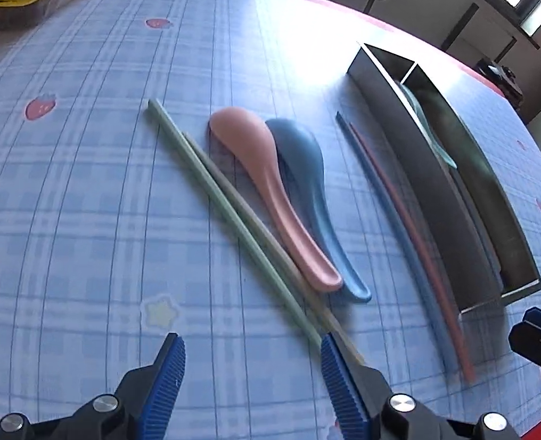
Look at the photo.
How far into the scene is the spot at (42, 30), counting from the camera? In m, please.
Close to 0.234 m.
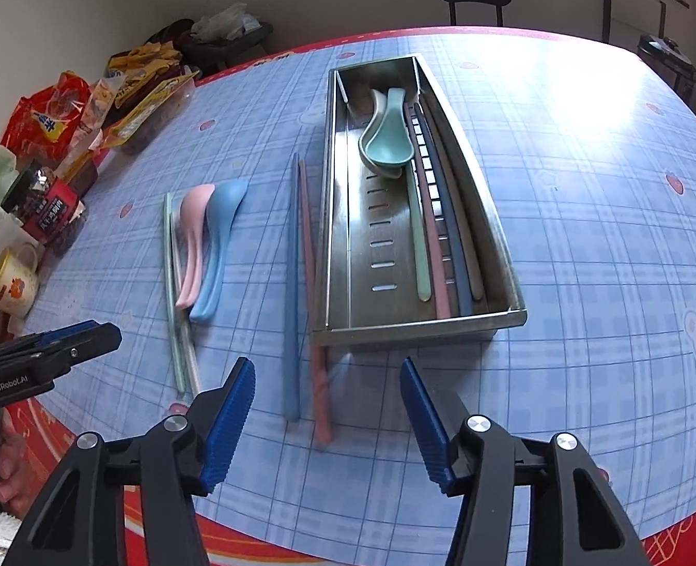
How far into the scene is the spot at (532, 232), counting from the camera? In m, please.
Close to 0.182 m.
